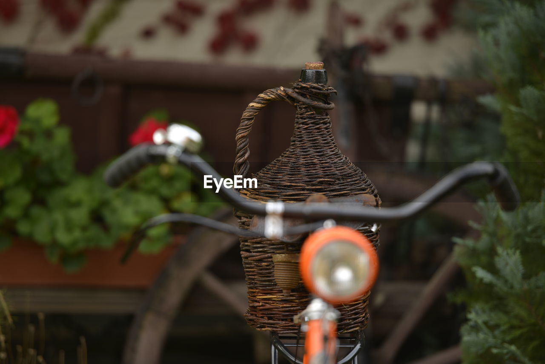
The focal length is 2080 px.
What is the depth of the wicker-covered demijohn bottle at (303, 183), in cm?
302.4
